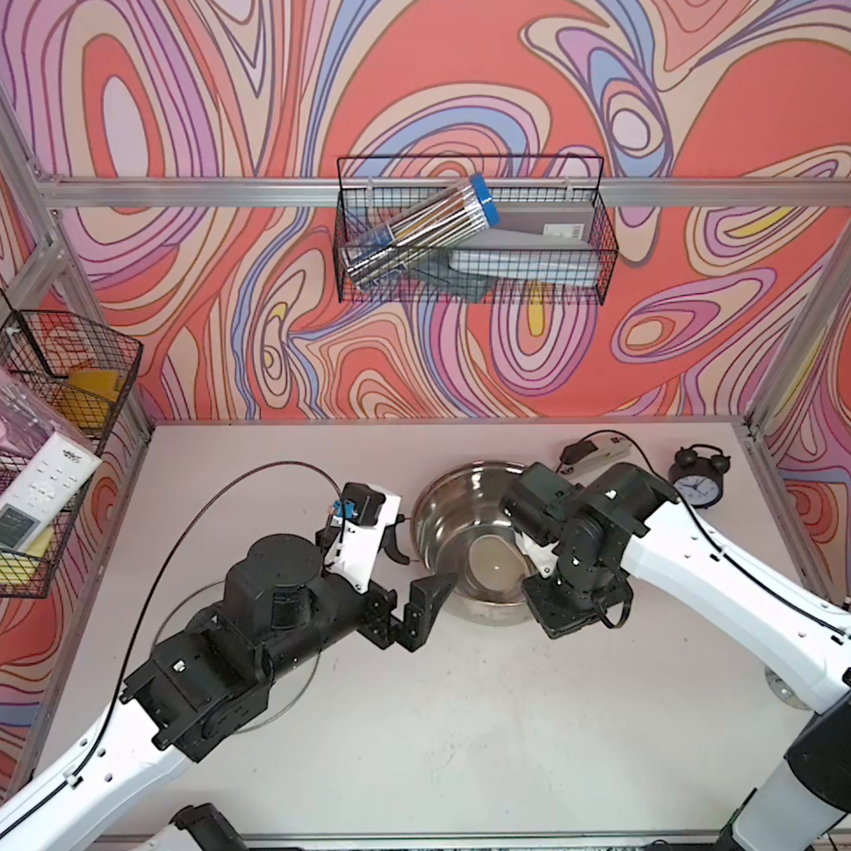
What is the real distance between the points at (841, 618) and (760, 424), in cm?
88.3
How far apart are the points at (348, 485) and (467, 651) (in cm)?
47.0
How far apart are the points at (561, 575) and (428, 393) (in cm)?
64.7
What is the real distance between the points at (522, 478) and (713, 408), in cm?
80.3
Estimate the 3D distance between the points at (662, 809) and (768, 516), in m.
0.530
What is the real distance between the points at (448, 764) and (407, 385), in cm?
66.6
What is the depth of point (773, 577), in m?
0.488
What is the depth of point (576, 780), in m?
0.831
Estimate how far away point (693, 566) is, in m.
0.503
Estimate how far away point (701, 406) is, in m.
1.260
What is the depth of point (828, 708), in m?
0.455
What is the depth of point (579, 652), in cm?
93.7
